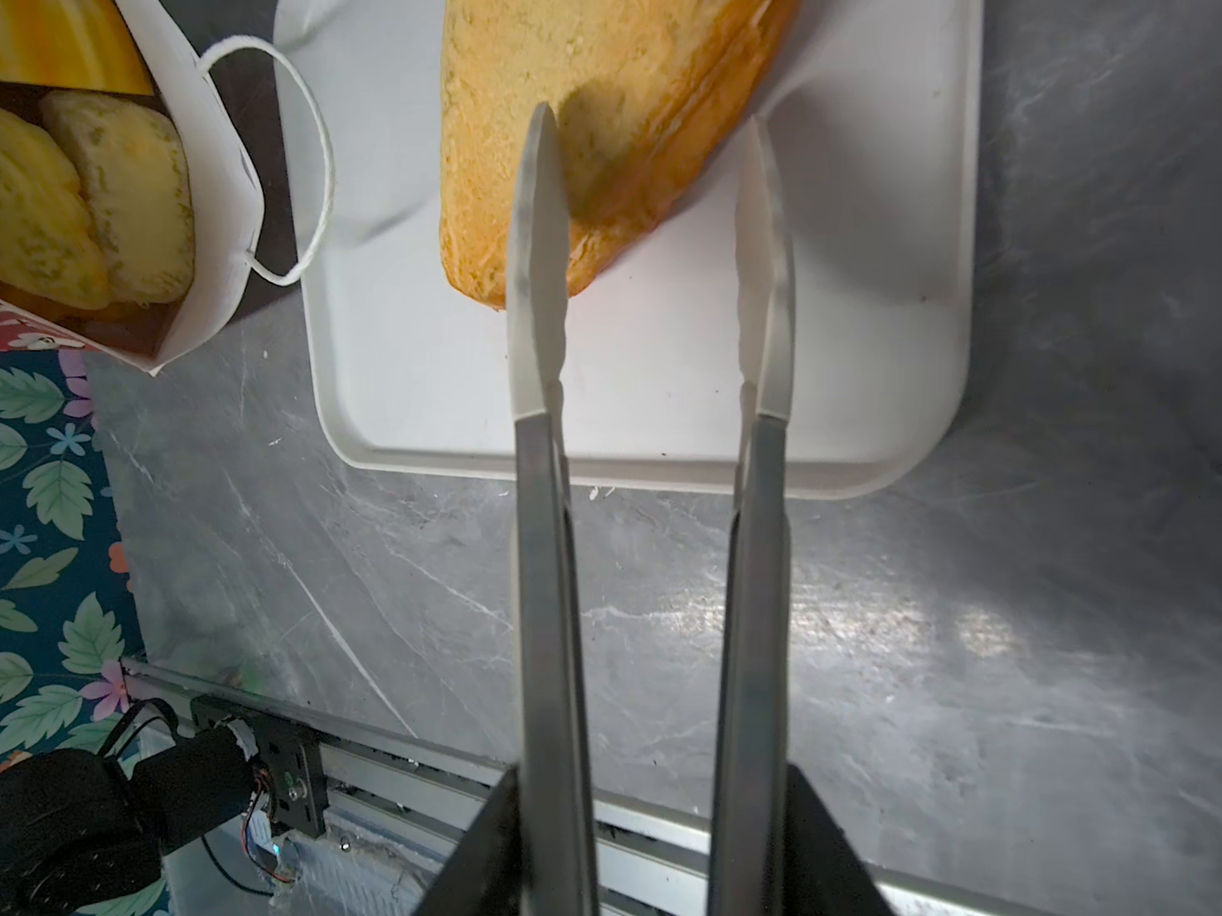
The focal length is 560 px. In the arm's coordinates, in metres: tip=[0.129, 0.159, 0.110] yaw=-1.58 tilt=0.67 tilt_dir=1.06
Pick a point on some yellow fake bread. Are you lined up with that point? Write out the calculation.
Yellow fake bread: at (648, 68)
Going straight down, the gripper lands at: (828, 597)
Gap right in the image ~ -0.036 m
Gap up in the image ~ 0.135 m
Image right, in the arm's axes = (cos(yaw), sin(yaw)) = (cos(-1.58), sin(-1.58)) = (-0.009, -1.000)
Image up, in the arm's axes = (-sin(yaw), cos(yaw)) = (1.000, -0.009)
Move = gap right * image right + gap up * image up = -0.036 * (-0.009, -1.000) + 0.135 * (1.000, -0.009) = (0.135, 0.035) m
Target = tip + move = (0.129, 0.159) + (0.135, 0.035) = (0.264, 0.194) m
Distance to move = sqrt(0.135**2 + 0.035**2) = 0.139 m
Lined up (within 0.02 m)? 0.139 >= 0.02, so no
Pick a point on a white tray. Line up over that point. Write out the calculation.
White tray: at (870, 95)
Going straight down, the gripper lands at: (828, 597)
Gap right in the image ~ 0.005 m
Gap up in the image ~ 0.135 m
Image right, in the arm's axes = (cos(yaw), sin(yaw)) = (cos(-1.58), sin(-1.58)) = (-0.009, -1.000)
Image up, in the arm's axes = (-sin(yaw), cos(yaw)) = (1.000, -0.009)
Move = gap right * image right + gap up * image up = 0.005 * (-0.009, -1.000) + 0.135 * (1.000, -0.009) = (0.135, -0.006) m
Target = tip + move = (0.129, 0.159) + (0.135, -0.006) = (0.264, 0.153) m
Distance to move = sqrt(0.135**2 + (-0.006)**2) = 0.135 m
Lined up already (within 0.02 m)? 0.135 >= 0.02, so no
